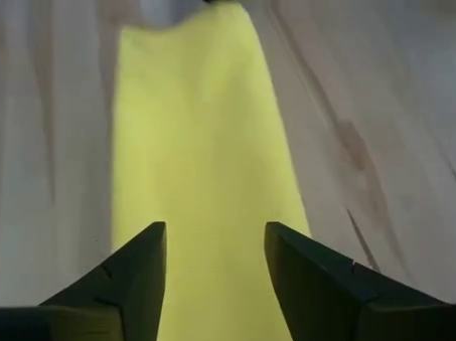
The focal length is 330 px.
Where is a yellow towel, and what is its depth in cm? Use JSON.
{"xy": [204, 175], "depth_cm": 20.3}
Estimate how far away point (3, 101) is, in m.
0.282
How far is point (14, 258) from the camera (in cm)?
21.8
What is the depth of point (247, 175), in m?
0.197
